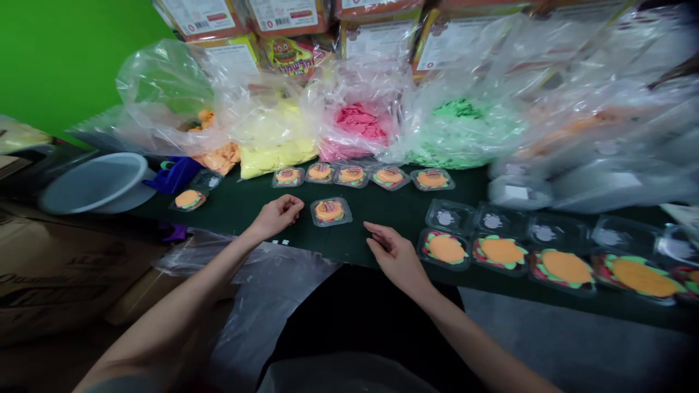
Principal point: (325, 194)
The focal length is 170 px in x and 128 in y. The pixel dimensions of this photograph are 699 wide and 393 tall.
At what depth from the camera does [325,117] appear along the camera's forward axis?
492 millimetres

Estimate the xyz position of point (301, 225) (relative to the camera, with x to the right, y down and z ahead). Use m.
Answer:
(-0.057, 0.098, 0.410)

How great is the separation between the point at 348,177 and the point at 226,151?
41.0 cm

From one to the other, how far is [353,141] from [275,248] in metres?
0.71

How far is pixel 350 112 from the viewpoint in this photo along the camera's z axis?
54.9 centimetres

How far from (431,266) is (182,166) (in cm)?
72.7

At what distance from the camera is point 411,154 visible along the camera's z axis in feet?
1.50

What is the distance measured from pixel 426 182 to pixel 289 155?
1.246ft

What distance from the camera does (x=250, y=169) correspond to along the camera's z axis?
0.49 m

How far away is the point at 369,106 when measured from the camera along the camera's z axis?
18.98 inches

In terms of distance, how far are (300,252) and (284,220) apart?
53.1 cm

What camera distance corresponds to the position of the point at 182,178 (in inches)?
20.45

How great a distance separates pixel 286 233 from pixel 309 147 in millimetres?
334

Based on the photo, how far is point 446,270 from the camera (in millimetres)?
314

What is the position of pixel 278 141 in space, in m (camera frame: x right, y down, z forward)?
(-0.138, -0.211, 0.504)

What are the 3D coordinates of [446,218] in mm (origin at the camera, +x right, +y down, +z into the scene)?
(270, 70, 378)

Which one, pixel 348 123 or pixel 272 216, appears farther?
pixel 348 123

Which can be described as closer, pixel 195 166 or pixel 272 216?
pixel 272 216

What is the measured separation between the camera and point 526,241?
0.32 metres

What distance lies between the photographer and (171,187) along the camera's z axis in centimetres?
50.3
